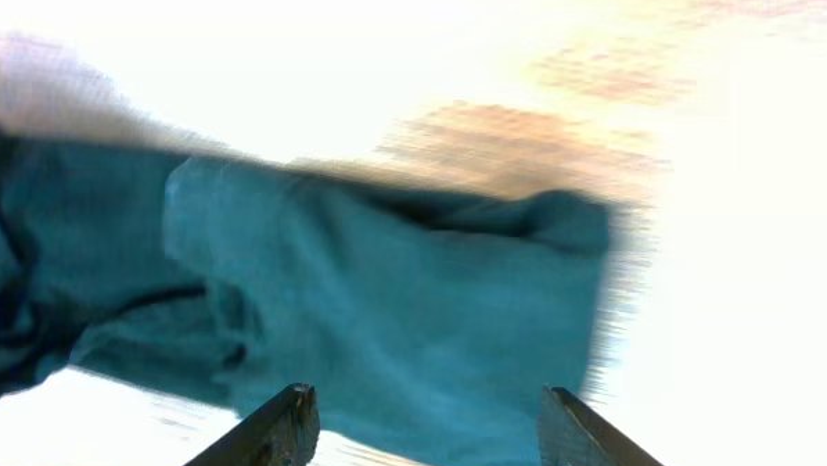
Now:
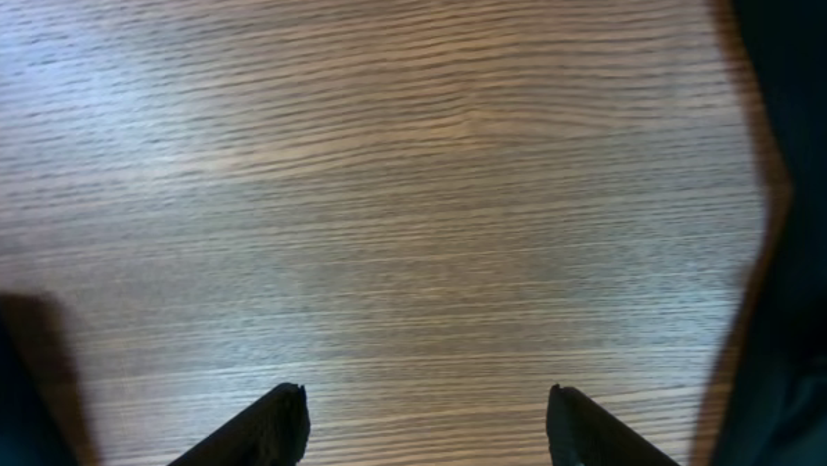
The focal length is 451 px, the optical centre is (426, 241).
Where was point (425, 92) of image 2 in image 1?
out of view
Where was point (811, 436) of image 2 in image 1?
out of view
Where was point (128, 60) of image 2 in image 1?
out of view
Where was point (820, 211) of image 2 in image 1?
out of view
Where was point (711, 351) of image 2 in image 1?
out of view
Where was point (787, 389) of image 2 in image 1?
out of view
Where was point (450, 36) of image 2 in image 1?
out of view
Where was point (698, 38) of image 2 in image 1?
out of view
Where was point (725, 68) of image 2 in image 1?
out of view
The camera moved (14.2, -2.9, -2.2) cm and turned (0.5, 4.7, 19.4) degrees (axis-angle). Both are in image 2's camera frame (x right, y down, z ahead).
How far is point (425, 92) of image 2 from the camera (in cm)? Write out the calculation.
Match in image 1: out of view, so can't triangulate
Estimated depth ≈ 16.4 cm
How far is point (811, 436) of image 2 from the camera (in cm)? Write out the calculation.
Match in image 1: out of view, so can't triangulate
Estimated depth ≈ 19.2 cm
